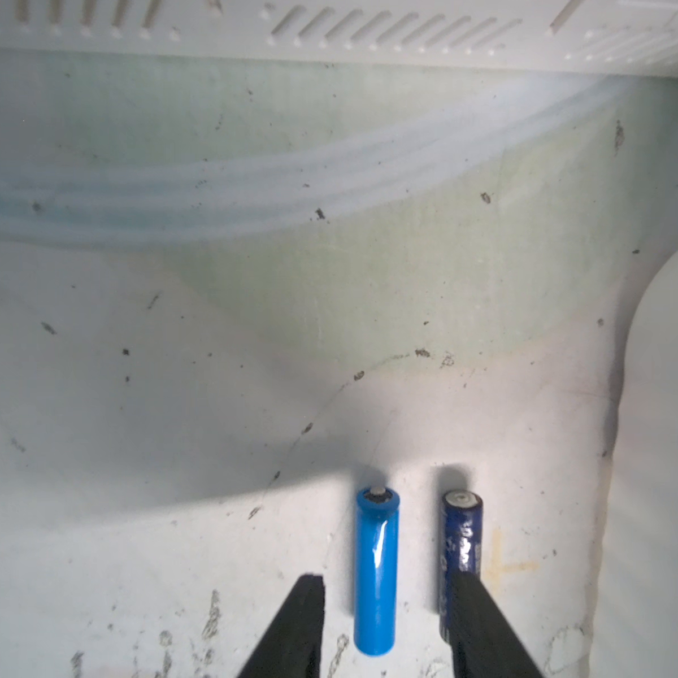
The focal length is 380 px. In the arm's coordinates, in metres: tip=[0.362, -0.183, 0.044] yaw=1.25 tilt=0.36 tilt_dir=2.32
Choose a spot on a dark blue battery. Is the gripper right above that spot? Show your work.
Dark blue battery: pixel (460, 540)
Spot straight below the gripper: (376, 528)
Offset right in the picture ≈ 0.026 m
Offset up in the picture ≈ -0.006 m
Picture right, in the arm's axes = (cos(yaw), sin(yaw)) = (cos(1.25), sin(1.25)) = (0.315, 0.949)
Picture up, in the arm's axes = (-sin(yaw), cos(yaw)) = (-0.949, 0.315)
Move = offset right × picture right + offset up × picture up = 0.026 × (0.315, 0.949) + (-0.006) × (-0.949, 0.315) = (0.014, 0.023) m
New position = tip + move = (0.362, -0.183) + (0.014, 0.023) = (0.376, -0.160) m
Length of the move = √(0.014² + 0.023²) = 0.027 m
Lined up (within 0.02 m)? 0.027 ≥ 0.02, so no
